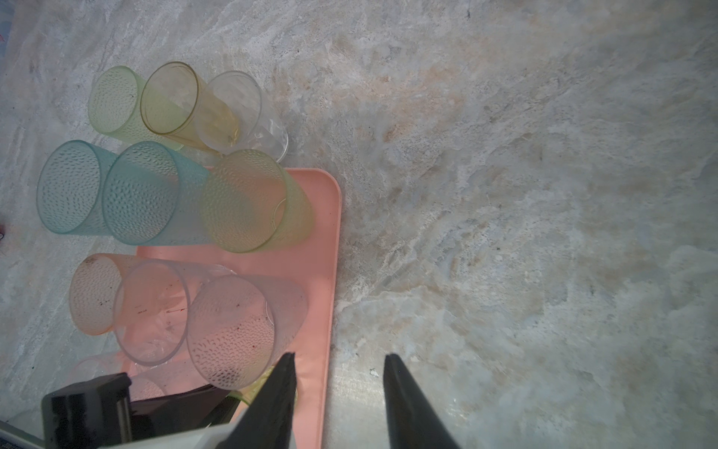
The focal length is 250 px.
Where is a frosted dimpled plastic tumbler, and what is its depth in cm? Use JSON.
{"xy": [73, 175], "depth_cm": 22.4}
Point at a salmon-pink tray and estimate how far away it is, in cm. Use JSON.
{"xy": [305, 262], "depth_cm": 28.2}
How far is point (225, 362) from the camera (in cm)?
18.6
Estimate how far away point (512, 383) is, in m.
0.23
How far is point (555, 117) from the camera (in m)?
0.24
